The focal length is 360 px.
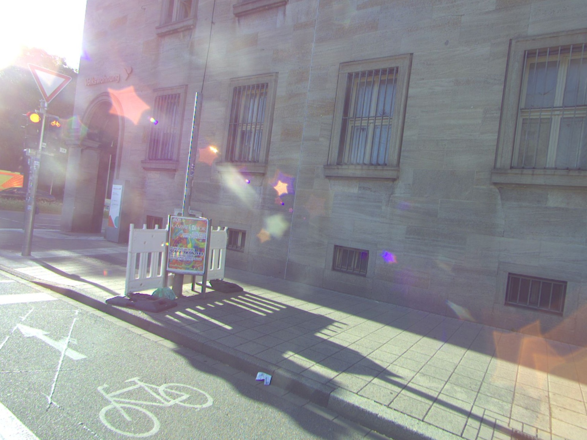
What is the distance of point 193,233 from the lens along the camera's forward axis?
591cm

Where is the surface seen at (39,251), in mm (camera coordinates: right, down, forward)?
(-6429, 774, 9662)

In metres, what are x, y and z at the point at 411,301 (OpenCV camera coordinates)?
(2.24, 1.50, 6.69)

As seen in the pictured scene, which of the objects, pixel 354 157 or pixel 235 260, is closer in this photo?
pixel 354 157

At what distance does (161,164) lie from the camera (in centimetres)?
1115

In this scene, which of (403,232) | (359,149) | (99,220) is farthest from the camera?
(99,220)

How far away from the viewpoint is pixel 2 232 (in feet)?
42.5

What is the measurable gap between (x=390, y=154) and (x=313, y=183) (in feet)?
6.10

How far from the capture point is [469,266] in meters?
6.16

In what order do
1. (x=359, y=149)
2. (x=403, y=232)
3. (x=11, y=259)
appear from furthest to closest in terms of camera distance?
(x=11, y=259), (x=359, y=149), (x=403, y=232)

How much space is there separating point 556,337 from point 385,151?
4265 millimetres

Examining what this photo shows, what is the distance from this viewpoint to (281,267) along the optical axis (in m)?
8.46

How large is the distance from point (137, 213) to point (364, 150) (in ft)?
25.4

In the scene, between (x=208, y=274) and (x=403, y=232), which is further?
(x=403, y=232)

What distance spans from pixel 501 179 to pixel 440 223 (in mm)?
1224

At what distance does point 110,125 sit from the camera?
15.2 meters

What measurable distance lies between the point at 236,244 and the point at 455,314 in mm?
5749

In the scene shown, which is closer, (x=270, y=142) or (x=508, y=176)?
(x=508, y=176)

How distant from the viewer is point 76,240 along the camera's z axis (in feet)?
39.3

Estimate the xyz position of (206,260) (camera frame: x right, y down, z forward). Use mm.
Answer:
(-1387, 629, 5913)

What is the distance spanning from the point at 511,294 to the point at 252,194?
6011 mm

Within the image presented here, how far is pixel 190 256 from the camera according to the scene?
233 inches

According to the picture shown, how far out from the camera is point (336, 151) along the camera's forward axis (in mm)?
7840
